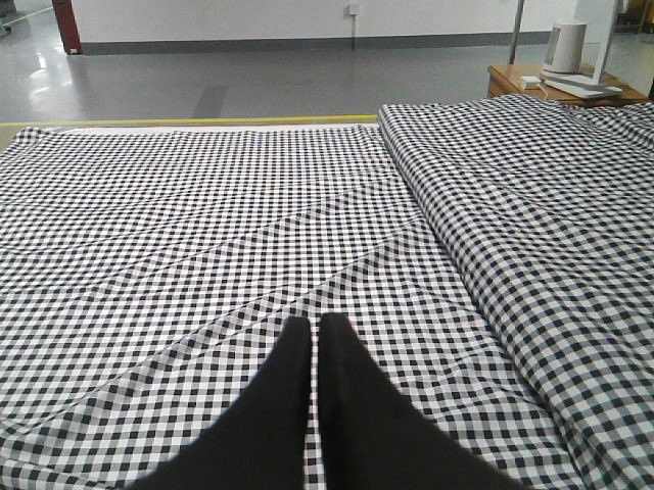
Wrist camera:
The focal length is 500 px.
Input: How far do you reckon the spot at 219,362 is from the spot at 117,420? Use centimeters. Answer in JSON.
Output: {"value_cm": 13.9}
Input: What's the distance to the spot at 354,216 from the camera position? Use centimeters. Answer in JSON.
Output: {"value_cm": 100.4}
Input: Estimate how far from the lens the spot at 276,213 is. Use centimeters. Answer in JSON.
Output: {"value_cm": 102.9}
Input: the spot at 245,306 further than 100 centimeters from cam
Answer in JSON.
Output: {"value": false}
